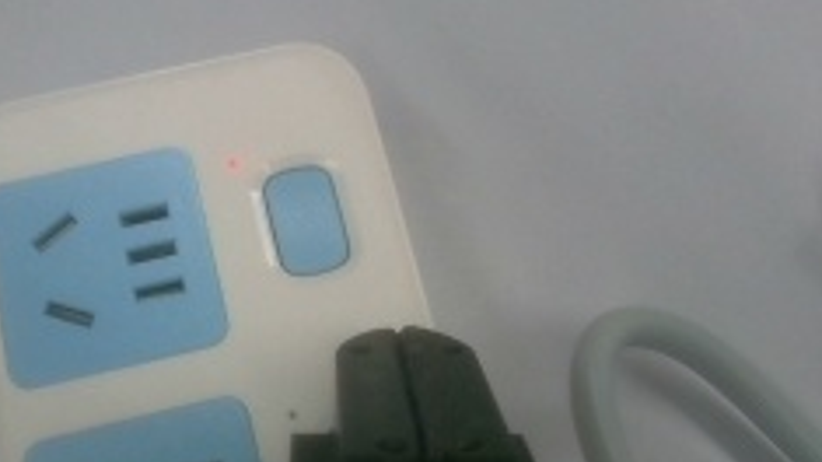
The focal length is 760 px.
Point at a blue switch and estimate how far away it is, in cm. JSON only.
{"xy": [302, 208], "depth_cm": 12.3}
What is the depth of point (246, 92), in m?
0.126
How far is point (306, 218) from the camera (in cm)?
12.2
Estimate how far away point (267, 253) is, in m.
0.121
